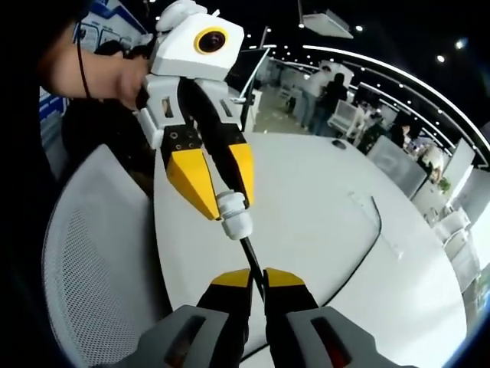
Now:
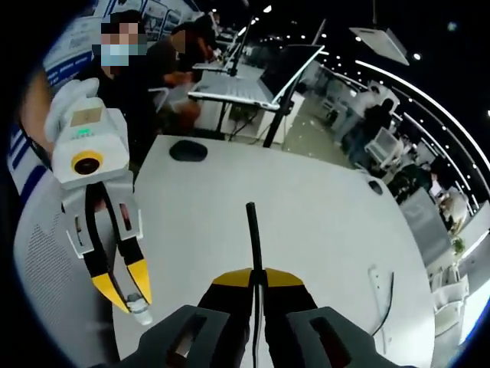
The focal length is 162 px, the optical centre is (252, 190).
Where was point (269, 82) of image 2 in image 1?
[233, 83]
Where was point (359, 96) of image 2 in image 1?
[312, 78]
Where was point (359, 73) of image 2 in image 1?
[309, 56]
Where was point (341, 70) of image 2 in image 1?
[291, 58]
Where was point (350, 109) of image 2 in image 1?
[305, 92]
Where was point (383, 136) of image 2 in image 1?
[342, 108]
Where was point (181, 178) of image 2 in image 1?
hidden
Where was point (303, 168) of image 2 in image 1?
[273, 139]
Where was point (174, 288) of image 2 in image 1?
[209, 219]
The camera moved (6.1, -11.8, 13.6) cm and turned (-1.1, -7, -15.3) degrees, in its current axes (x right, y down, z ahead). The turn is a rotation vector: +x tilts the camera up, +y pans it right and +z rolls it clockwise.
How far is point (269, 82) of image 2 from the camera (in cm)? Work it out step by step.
In image 1: (233, 83)
Lens distortion: too large to triangulate
Depth ≈ 46.5 cm
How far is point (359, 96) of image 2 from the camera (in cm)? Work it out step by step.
In image 1: (312, 78)
Lens distortion: too large to triangulate
Depth ≈ 233.3 cm
